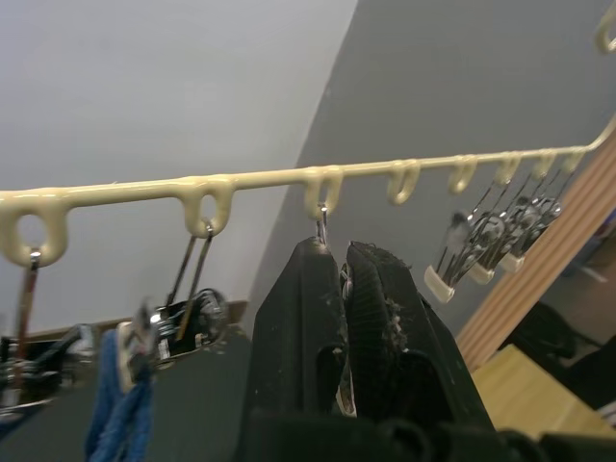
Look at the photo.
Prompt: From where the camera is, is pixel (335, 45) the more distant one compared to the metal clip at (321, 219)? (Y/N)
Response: Y

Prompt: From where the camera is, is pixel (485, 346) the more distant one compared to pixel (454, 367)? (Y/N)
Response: Y

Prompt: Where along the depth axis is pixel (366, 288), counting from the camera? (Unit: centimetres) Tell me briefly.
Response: That's 7.9 cm.

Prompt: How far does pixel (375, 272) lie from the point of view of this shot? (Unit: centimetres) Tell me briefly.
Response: 7.9 cm or so.

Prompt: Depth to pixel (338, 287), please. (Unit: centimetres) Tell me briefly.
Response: Somewhere near 7.4 cm.

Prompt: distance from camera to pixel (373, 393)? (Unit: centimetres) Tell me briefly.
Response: 6.8 cm, roughly.

